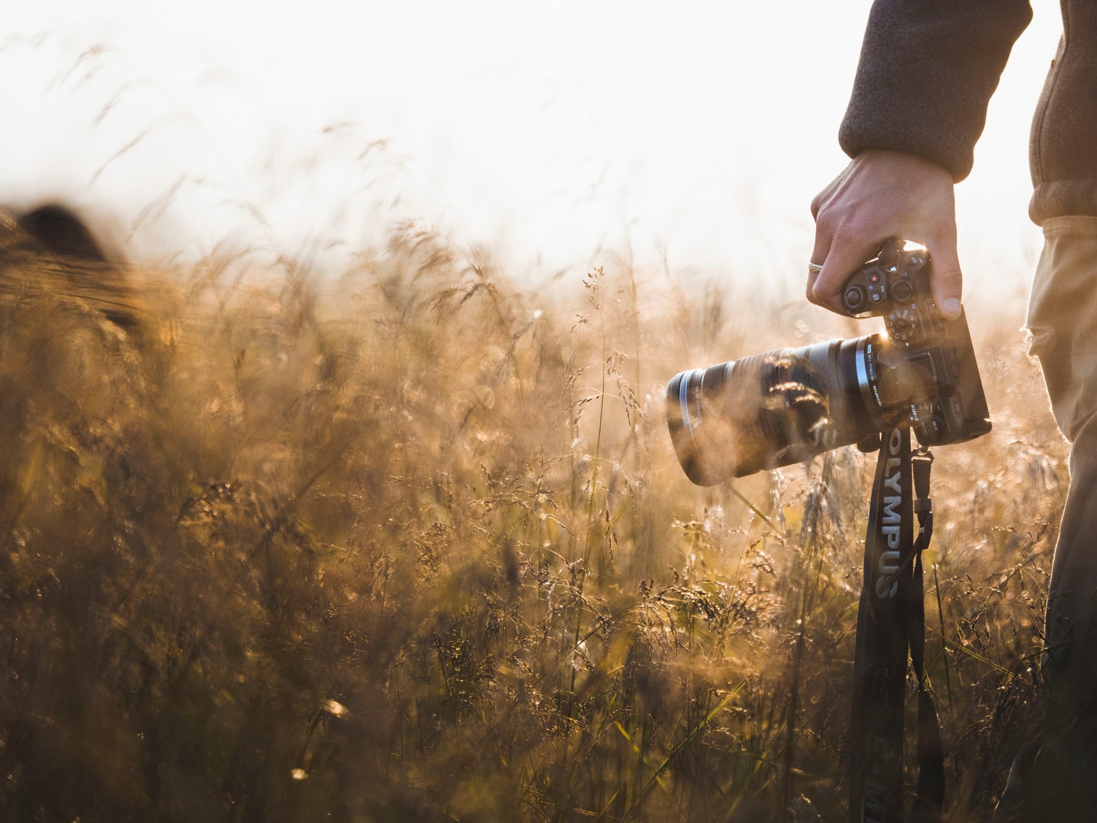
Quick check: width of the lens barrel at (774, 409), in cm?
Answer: From the image, the width of the lens barrel at (774, 409) is estimated at 7.7 cm.
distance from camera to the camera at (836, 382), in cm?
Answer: Seen from the camera, the camera at (836, 382) lies at a depth of 84.9 cm.
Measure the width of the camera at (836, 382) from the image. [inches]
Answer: The true width of the camera at (836, 382) is 4.3 in.
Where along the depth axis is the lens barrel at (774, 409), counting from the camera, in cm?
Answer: From where the picture was taken, the lens barrel at (774, 409) is about 83.7 cm away.
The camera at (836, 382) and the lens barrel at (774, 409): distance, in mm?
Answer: The distance separating the camera at (836, 382) and the lens barrel at (774, 409) is roughly 49 mm.
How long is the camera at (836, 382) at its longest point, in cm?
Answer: End to end, the camera at (836, 382) spans about 21.0 cm.
